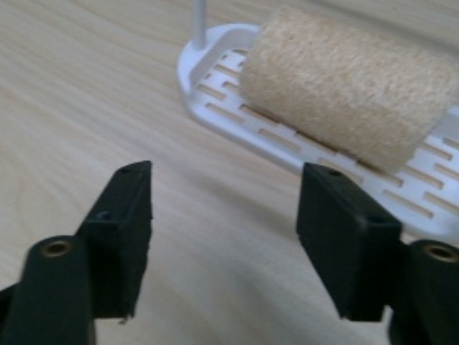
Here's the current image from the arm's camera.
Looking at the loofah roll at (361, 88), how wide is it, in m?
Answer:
About 0.047 m
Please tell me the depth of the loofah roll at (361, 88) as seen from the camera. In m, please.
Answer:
About 0.130 m
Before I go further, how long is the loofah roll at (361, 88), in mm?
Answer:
About 75 mm
